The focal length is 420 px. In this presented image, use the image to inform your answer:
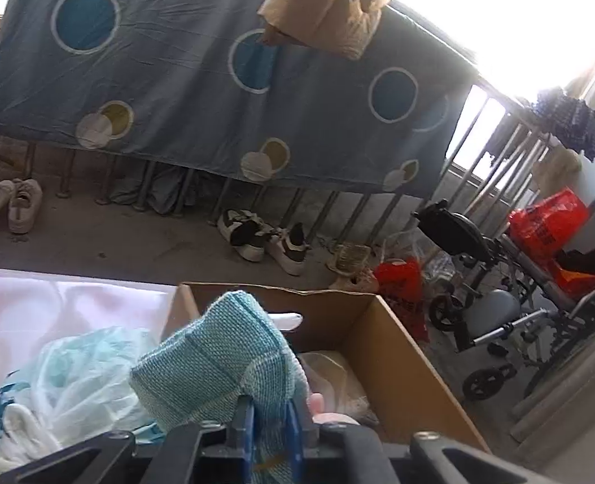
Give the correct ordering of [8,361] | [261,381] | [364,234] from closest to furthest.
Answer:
1. [261,381]
2. [8,361]
3. [364,234]

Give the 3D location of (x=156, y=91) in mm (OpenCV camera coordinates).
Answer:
(-456, -515, 1288)

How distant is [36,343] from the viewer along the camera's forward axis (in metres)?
0.412

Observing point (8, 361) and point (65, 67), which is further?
point (65, 67)

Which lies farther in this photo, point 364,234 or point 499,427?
point 364,234

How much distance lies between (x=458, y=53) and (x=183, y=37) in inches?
41.44

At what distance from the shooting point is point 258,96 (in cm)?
140.5

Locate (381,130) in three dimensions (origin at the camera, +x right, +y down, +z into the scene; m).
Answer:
(0.335, -0.451, 1.625)

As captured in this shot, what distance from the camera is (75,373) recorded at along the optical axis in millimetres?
301

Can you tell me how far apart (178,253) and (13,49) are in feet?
3.058

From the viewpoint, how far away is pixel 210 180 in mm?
1618

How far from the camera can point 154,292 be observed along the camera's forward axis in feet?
1.904

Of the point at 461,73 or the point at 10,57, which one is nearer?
the point at 10,57

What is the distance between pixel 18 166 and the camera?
1.320m

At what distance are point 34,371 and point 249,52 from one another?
4.092 ft

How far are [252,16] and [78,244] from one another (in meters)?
0.942

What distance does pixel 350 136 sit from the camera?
160.5 centimetres

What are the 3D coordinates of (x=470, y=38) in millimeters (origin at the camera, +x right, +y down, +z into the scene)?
(775, -931, 1620)

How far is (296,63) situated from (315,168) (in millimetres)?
434

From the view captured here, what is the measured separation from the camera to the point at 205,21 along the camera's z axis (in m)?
1.207

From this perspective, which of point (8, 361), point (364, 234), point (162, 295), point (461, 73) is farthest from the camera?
point (364, 234)

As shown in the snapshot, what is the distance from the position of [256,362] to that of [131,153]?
1.417 meters

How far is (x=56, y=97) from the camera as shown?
3.823 feet
